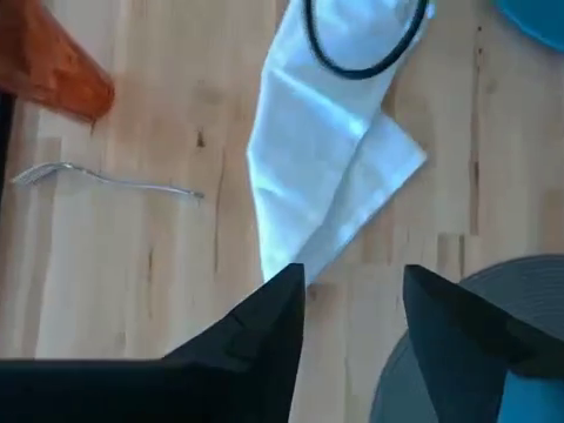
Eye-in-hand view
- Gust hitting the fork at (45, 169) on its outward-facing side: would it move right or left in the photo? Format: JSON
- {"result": "right"}
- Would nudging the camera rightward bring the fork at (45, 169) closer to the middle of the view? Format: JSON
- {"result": "no"}
